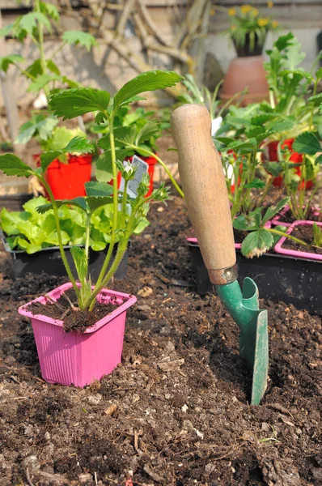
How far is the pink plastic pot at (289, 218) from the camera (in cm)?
73.8
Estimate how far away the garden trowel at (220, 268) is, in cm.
47.3
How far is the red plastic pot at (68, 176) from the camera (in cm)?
92.4
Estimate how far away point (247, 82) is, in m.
1.42
